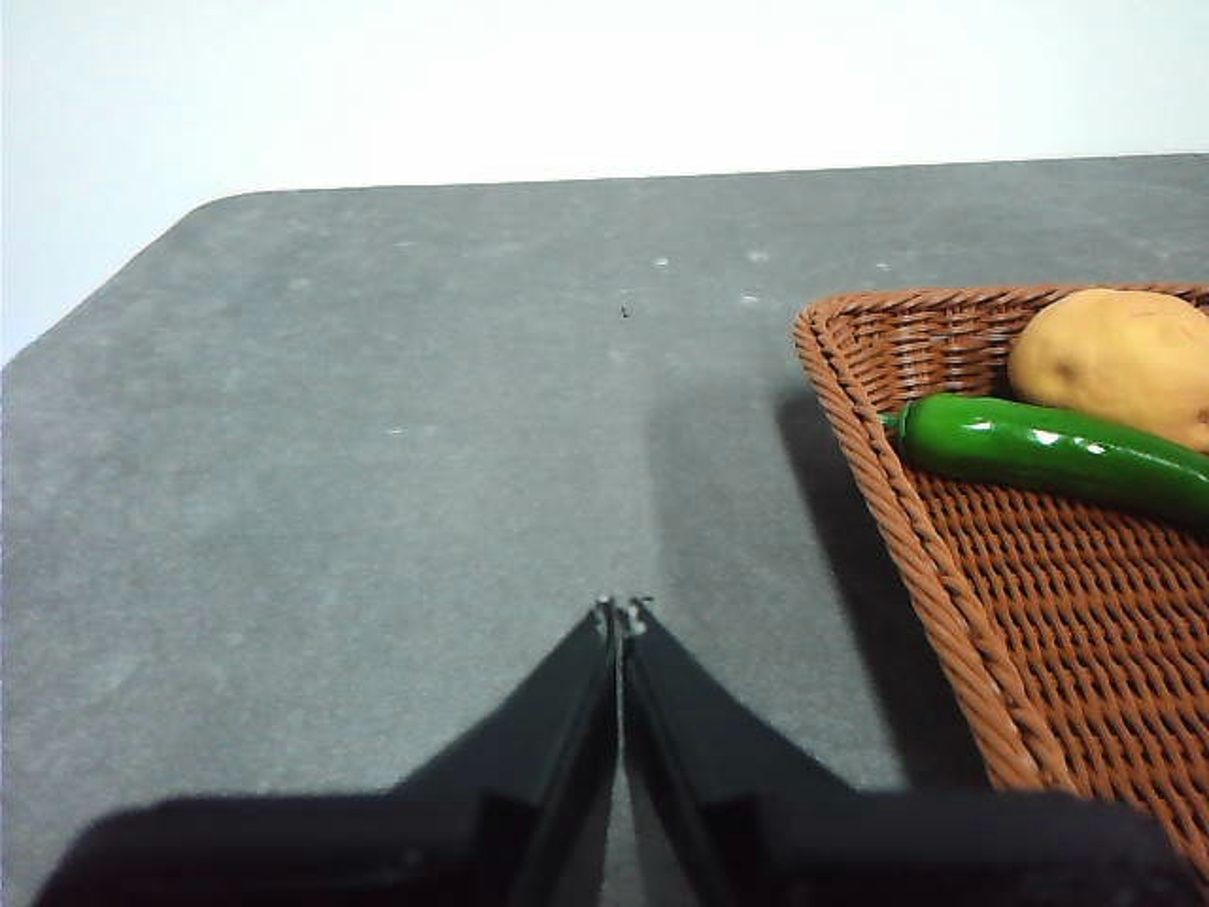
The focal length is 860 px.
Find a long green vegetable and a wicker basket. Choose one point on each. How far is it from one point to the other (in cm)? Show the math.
Long green vegetable: at (979, 439), depth ≈ 32.4 cm
Wicker basket: at (1064, 609), depth ≈ 28.0 cm
Gap in the image plane ≈ 5.7 cm
Depth gap = 32.4 - 28.0 = 4.4 cm
Distance = √(gap in the image plane² + depth gap²) = √(5.7² + 4.4²) = 7.2 cm
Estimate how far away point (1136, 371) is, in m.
0.315
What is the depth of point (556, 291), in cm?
53.6
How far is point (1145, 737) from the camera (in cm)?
23.8
